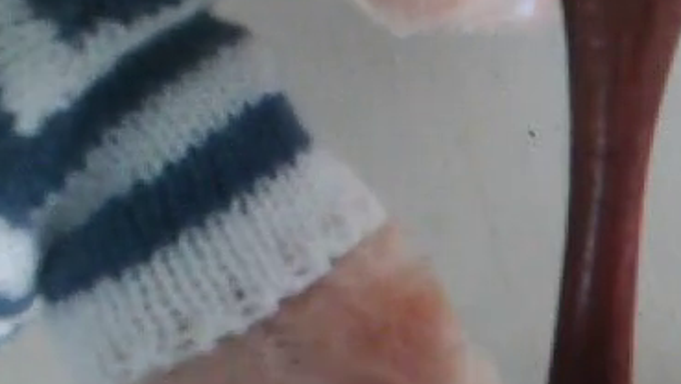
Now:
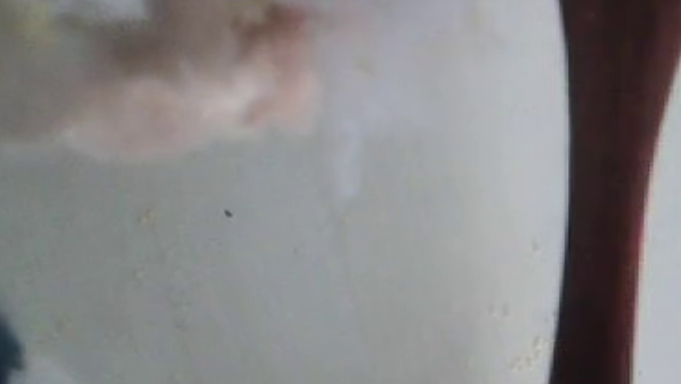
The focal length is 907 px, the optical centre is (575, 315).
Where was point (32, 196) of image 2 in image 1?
[381, 120]
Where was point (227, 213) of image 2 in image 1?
[531, 133]
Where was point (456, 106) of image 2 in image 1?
out of view
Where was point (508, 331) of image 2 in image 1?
out of view
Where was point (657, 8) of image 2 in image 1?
moved
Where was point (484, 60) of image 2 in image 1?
out of view
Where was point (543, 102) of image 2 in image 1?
out of view
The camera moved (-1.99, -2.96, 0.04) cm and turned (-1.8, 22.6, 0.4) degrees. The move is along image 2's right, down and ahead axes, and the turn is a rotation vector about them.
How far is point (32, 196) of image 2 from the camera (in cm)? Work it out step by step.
Match in image 1: (381, 120)
Lens distortion: small
Corrected for the turn = (381, 120) rotated by (1.8, -22.6, -0.4) degrees = (-58, 52)
Parallax in y = 52 − 196 = -144 px
Pixels from centre = 52 − 315 = -263 px
Depth = (focal length × move down − pixels from centre × move ahead) ÷ parallax = (907 × (-2.96) − (-263) × 0.04) ÷ (-144) = (-2684.72 − (-10.52)) ÷ (-144) = -2674.2 ÷ (-144) = 18.6 cm
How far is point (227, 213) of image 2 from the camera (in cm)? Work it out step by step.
Match in image 1: (531, 133)
Lens distortion: small
Corrected for the turn = (531, 133) rotated by (1.8, -22.6, -0.4) degrees = (141, 83)
Parallax in y = 83 − 213 = -130 px
Pixels from centre = 83 − 315 = -232 px
Depth = (focal length × move down − pixels from centre × move ahead) ÷ parallax = (907 × (-2.96) − (-232) × 0.04) ÷ (-130) = (-2684.72 − (-9.28)) ÷ (-130) = -2675.44 ÷ (-130) = 20.6 cm
